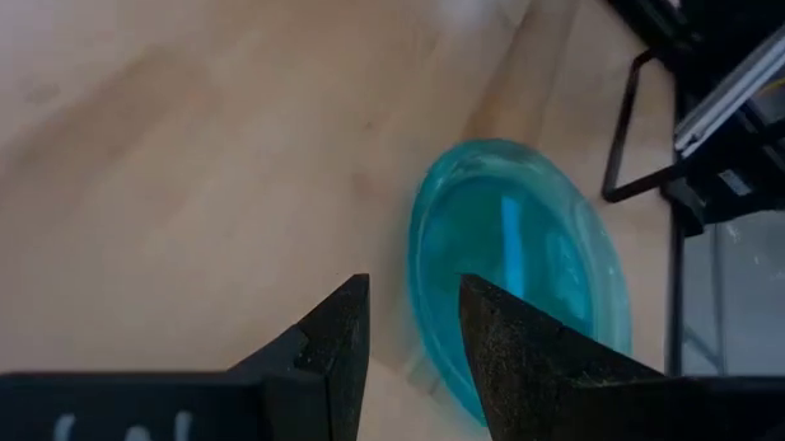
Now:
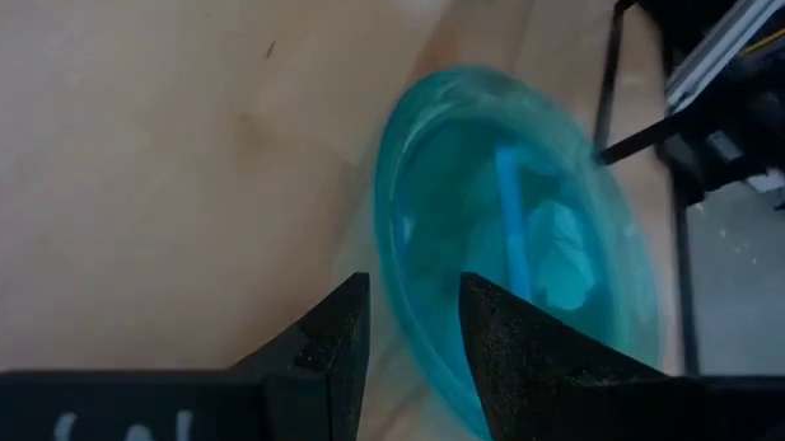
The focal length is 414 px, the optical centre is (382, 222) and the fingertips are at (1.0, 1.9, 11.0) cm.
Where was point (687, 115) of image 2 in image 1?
[691, 161]
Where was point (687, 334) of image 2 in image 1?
[675, 341]
